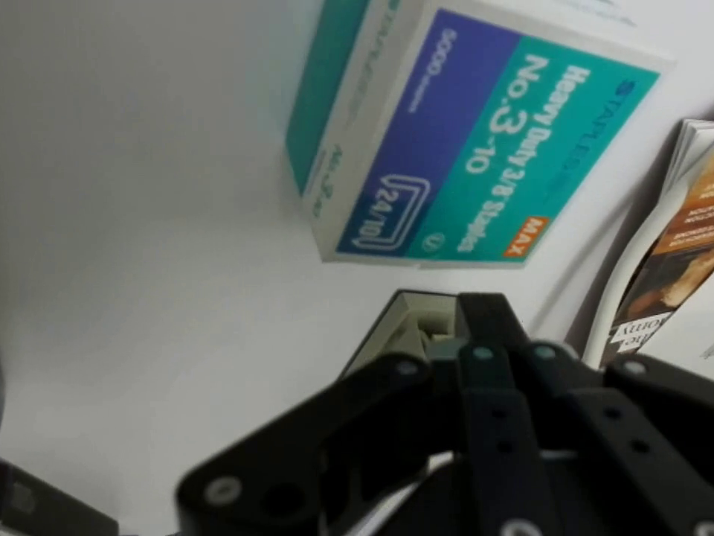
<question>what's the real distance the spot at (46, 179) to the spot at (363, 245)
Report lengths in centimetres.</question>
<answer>10.2 cm</answer>
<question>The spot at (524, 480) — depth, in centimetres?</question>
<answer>7.8 cm</answer>
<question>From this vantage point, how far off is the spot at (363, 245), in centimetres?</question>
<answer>14.1 cm</answer>
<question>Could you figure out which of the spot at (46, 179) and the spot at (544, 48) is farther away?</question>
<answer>The spot at (46, 179)</answer>
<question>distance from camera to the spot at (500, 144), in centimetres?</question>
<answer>12.8 cm</answer>
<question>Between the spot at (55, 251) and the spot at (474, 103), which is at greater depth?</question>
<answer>The spot at (55, 251)</answer>
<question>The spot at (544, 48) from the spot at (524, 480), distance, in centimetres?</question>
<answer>8.5 cm</answer>
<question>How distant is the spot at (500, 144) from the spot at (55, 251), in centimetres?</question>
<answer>15.2 cm</answer>
